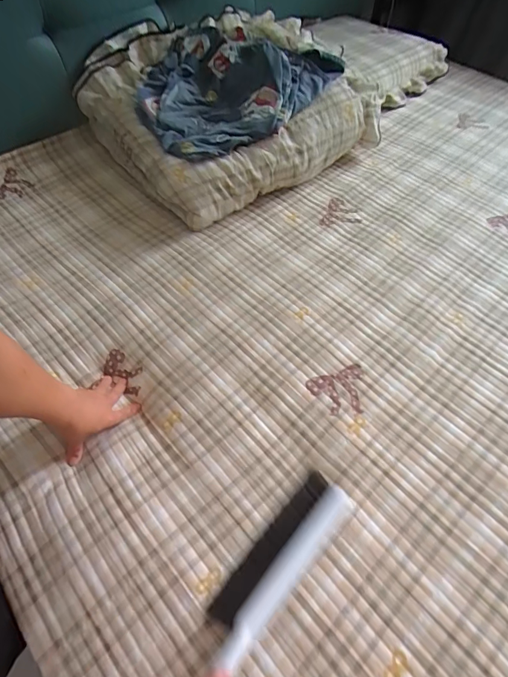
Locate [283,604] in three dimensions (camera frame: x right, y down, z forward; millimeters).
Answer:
(35, 315, 451)

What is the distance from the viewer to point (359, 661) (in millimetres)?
428

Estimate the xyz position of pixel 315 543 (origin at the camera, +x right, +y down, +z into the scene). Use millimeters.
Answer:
(77, 257, 476)

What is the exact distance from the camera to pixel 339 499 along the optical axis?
1.646 ft

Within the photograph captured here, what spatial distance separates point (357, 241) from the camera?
0.800m

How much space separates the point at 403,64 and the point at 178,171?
0.790m

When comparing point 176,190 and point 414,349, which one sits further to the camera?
point 176,190

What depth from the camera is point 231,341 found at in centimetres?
66.3

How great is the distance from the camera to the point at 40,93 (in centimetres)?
88.4

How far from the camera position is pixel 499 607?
1.487ft

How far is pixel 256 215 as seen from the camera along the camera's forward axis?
849 mm

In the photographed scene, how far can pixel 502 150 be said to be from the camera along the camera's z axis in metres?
0.974

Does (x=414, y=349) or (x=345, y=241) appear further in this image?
(x=345, y=241)

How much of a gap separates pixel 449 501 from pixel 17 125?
1.151 meters

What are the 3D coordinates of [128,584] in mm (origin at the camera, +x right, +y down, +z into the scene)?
(-154, 302, 467)

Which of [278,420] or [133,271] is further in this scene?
[133,271]

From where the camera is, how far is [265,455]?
0.563m

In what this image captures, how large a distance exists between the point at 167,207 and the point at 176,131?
16.1 cm

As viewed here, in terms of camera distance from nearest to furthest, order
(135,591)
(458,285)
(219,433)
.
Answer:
(135,591), (219,433), (458,285)

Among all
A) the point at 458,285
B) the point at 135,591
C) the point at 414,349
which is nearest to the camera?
the point at 135,591

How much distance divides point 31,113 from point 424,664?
123.3 cm

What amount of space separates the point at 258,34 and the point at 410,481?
1053mm

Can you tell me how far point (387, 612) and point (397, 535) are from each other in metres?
0.087
